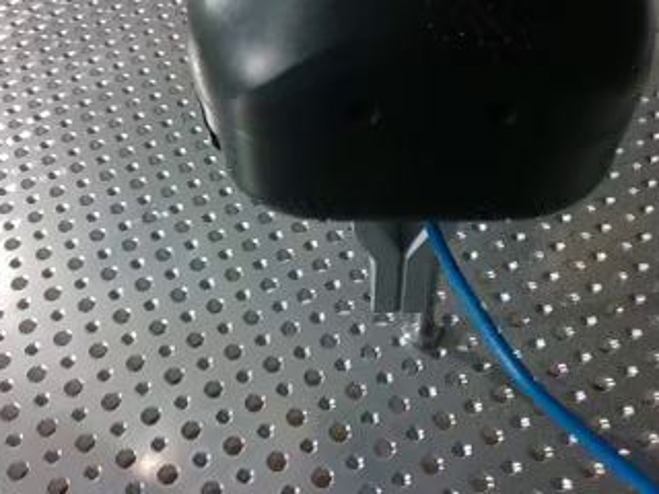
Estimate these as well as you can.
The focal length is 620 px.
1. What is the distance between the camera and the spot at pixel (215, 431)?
26.7 centimetres.
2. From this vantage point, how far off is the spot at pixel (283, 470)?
25.5 centimetres.
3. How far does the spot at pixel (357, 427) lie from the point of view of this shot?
26.4 centimetres.
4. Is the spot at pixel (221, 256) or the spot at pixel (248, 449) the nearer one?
The spot at pixel (248, 449).
